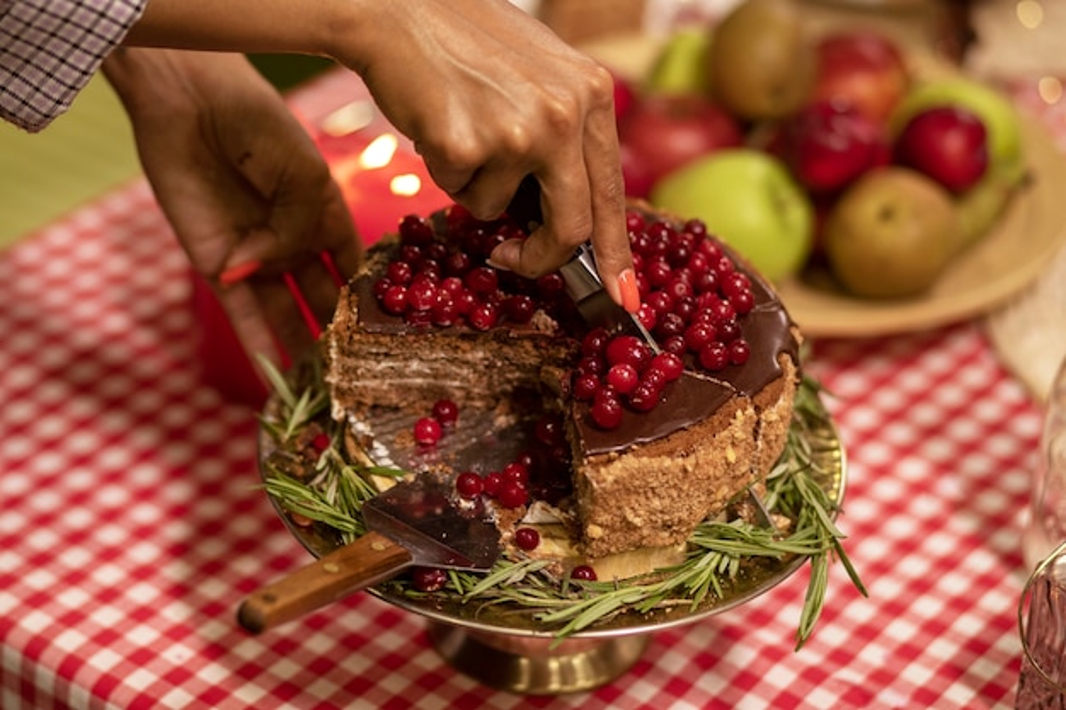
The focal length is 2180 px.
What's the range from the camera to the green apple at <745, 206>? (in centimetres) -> 126.3 cm.
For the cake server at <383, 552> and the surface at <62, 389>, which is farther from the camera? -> I think the surface at <62, 389>.
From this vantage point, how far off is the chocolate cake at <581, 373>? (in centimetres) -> The camera is 95.5 cm from the chocolate cake at <581, 373>.
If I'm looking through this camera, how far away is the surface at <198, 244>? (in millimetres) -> It's roughly 1099 mm from the lens.
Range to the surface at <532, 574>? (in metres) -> Approximately 0.949 m.
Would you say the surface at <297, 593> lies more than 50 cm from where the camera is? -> yes
